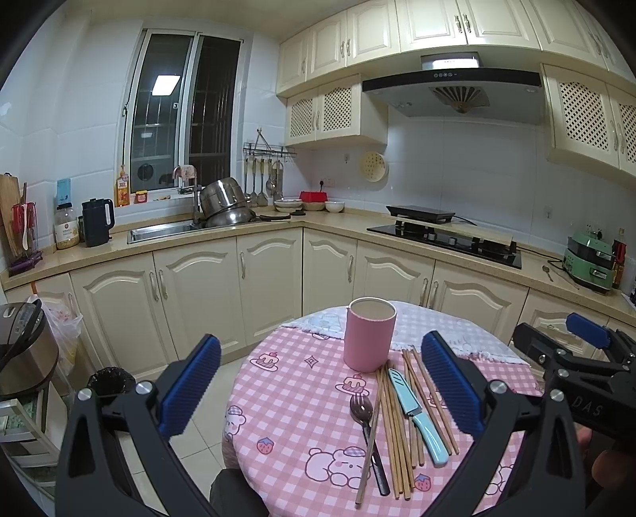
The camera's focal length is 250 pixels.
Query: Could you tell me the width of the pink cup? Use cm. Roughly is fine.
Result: 8 cm
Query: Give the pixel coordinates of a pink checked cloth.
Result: 294,402
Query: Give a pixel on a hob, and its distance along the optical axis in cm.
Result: 445,239, 103 cm
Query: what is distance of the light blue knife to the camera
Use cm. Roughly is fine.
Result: 28 cm
